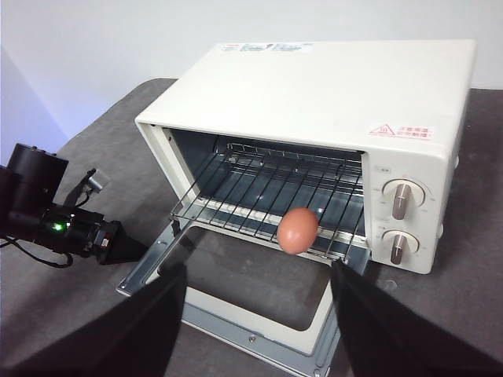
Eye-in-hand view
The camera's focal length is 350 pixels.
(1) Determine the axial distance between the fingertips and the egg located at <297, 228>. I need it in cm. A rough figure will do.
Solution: About 27 cm.
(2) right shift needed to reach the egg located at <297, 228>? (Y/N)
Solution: Y.
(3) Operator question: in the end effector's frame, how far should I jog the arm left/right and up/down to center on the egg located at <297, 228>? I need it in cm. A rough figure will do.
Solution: Right 5 cm and down 12 cm.
